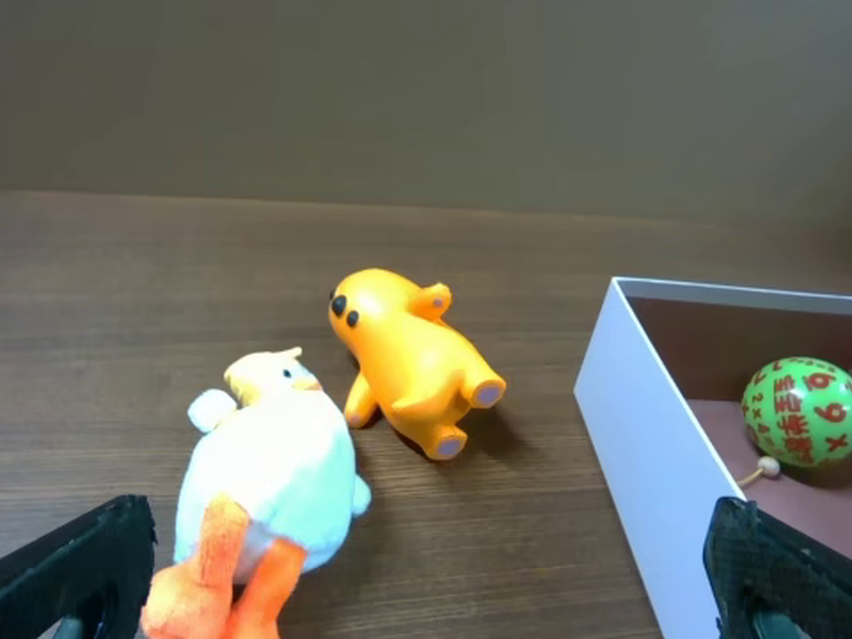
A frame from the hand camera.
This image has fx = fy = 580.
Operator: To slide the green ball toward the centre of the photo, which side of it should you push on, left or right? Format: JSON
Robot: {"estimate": "right"}
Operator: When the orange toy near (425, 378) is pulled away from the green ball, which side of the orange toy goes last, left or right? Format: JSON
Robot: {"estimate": "right"}
